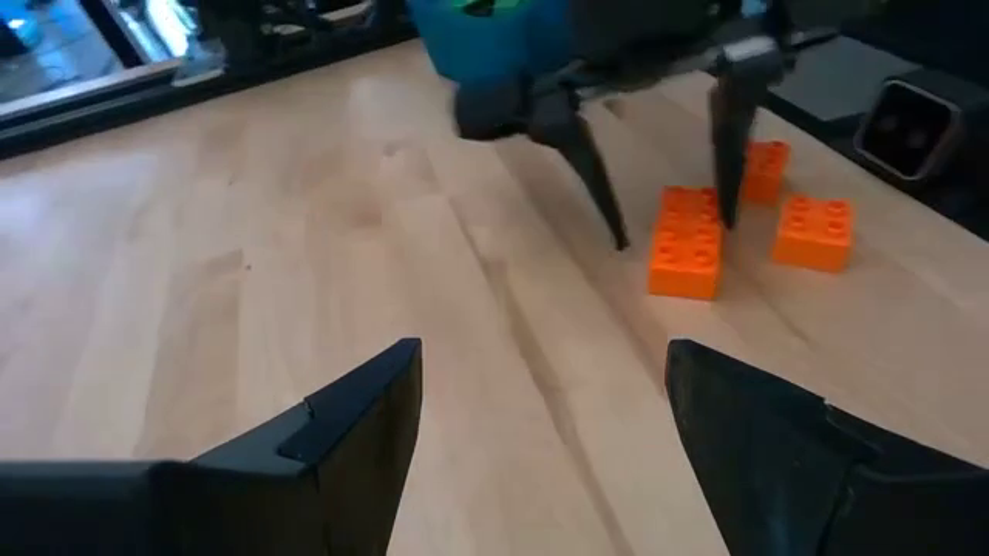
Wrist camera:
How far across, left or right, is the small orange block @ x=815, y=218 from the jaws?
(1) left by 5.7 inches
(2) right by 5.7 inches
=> 2
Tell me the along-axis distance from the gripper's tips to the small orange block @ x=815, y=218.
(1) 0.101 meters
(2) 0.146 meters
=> 2
